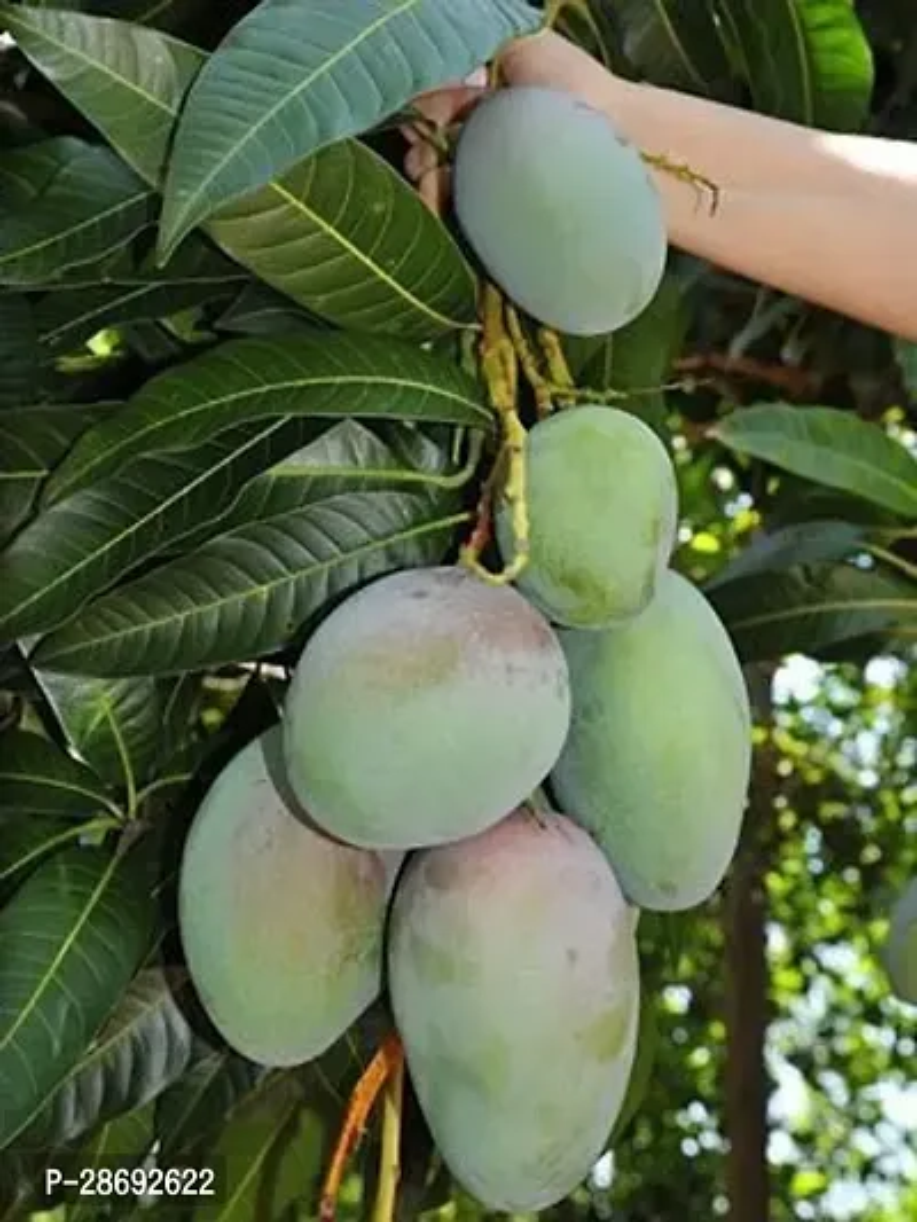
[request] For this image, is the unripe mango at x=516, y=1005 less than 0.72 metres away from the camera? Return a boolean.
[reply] False
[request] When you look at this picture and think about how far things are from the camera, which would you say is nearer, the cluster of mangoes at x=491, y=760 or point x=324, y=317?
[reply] The cluster of mangoes at x=491, y=760
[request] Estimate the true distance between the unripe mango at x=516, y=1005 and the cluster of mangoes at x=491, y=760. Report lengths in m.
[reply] Around 0.09 metres
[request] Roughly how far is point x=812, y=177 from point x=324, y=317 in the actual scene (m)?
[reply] Around 0.30 metres
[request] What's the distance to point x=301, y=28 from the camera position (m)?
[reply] Around 1.12 metres
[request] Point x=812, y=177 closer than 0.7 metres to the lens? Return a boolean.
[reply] False
